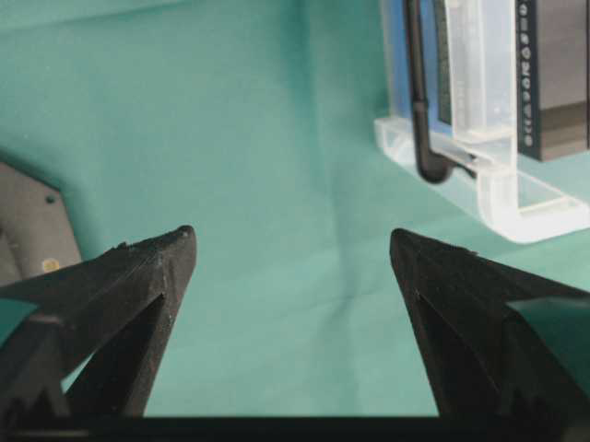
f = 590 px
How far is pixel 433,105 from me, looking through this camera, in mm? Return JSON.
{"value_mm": 345}
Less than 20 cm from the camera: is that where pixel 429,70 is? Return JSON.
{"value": false}
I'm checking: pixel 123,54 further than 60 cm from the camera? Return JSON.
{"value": false}
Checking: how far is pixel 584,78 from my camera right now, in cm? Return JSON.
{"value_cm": 32.8}
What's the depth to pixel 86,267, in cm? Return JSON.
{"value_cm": 12.4}
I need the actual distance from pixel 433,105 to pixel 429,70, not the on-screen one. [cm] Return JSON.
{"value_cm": 2.3}
